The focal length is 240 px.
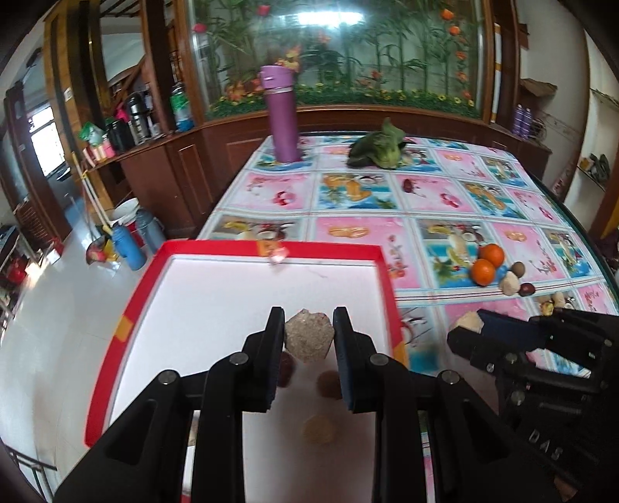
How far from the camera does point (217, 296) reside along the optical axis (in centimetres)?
23.6

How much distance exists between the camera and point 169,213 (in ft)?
4.63

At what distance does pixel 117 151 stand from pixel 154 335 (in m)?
1.57

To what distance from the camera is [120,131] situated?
3.306ft

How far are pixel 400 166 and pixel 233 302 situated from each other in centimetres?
42.8

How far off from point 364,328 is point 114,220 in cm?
189.7

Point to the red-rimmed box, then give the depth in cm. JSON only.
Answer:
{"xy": [248, 246], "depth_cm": 26.0}

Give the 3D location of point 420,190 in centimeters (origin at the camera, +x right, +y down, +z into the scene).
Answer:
(20.1, -11.4, 37.8)

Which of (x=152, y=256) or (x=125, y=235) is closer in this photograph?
(x=125, y=235)

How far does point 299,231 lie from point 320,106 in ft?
3.59

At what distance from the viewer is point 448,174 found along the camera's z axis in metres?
0.43

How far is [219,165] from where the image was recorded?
1.35m

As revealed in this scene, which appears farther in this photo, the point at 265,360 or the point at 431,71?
the point at 431,71

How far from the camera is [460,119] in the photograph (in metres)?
1.02

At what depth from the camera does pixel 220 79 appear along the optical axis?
104.1 centimetres

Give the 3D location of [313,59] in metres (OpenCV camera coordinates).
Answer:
(0.034, -1.051, 0.959)

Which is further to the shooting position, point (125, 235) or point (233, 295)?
point (125, 235)

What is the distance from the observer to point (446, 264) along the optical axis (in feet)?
0.84
